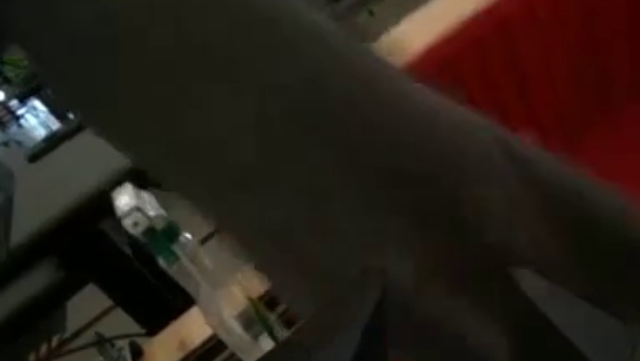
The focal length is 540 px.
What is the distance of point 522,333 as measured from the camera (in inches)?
3.58

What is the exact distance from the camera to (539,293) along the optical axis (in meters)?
0.087

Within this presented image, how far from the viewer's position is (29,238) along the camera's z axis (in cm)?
97.9

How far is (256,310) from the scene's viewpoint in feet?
1.724

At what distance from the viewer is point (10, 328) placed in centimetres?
99.2

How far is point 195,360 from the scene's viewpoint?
0.697m

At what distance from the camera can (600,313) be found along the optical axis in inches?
3.03

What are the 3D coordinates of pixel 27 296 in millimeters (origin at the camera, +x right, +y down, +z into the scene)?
(-504, 204, 995)

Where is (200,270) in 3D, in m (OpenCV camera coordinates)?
(-0.100, 0.077, 0.474)

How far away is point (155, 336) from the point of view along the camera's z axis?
0.788 m

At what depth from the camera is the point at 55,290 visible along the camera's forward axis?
1.005m
